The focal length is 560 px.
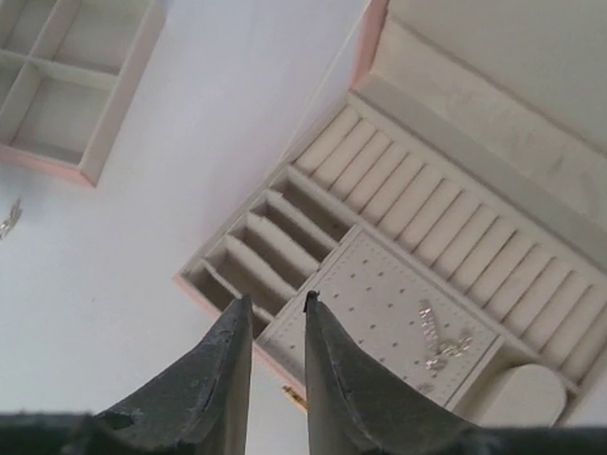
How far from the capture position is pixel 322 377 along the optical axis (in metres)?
0.096

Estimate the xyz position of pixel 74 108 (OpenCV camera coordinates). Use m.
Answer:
(-0.194, -0.101, 0.469)

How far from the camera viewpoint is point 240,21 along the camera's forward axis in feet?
1.613

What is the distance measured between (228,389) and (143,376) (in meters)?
0.345

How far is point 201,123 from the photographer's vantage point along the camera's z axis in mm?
463

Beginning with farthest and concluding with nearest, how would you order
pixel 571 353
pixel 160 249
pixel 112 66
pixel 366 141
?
pixel 112 66 > pixel 160 249 > pixel 366 141 > pixel 571 353

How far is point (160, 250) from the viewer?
1.418 ft

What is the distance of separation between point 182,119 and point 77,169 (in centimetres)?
9.5

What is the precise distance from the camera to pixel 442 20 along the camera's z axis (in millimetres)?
310

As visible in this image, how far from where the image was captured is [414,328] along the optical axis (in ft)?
1.088

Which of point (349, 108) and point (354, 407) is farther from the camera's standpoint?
point (349, 108)

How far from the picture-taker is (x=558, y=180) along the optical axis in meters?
0.330

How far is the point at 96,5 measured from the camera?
0.498m

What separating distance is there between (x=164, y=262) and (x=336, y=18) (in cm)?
25.4

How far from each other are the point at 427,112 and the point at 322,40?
15.8cm

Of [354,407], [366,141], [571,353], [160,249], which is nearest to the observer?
[354,407]

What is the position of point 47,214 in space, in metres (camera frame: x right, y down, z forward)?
(-0.208, -0.011, 0.446)

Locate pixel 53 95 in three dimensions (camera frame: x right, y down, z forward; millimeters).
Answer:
(-215, -114, 474)

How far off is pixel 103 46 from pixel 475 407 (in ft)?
1.358

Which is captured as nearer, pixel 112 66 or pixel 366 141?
pixel 366 141

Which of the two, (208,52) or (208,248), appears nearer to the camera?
(208,248)

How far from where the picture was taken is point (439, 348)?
327mm

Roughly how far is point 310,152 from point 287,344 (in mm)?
126
